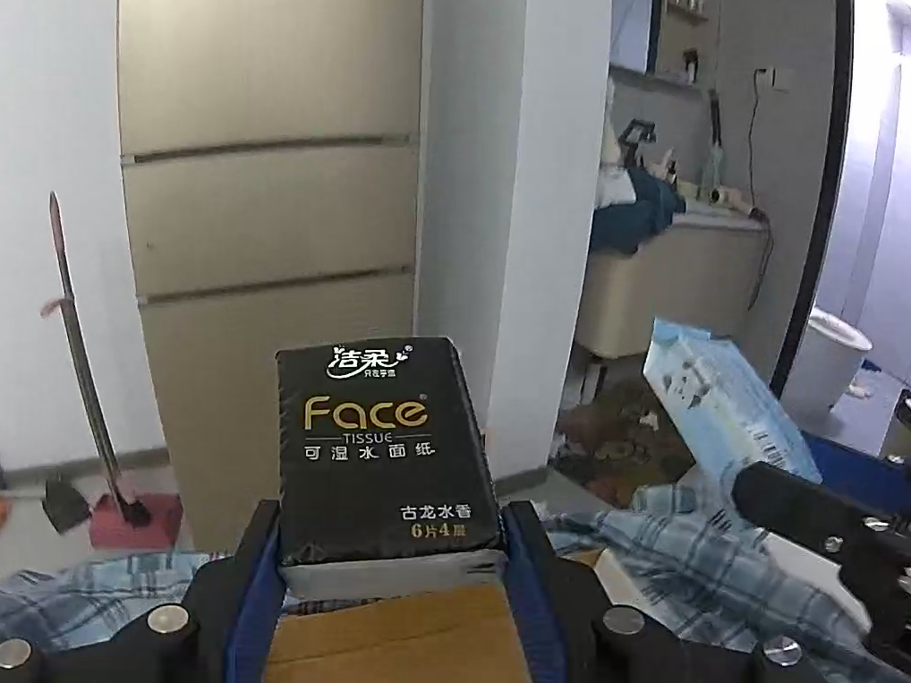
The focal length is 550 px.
Quick one: the black tissue pack or the cardboard box, which is farther out from the camera? Tell me briefly.
The cardboard box is farther.
Tell me the width of the black tissue pack in the real world. Tell me briefly.
roughly 4.6 centimeters
